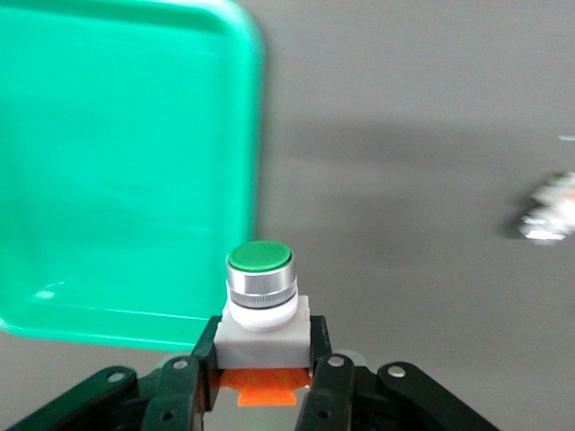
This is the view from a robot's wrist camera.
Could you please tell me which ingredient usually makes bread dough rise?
Yeast

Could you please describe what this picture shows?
A black gripper with orange parts holds a white object with a silver ring and a round green top, near a green tray on a grey surface, with another blurry object at the right edge.

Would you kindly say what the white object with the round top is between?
The black gripper's fingers

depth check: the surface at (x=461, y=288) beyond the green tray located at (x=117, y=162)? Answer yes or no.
Yes.

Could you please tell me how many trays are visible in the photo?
One

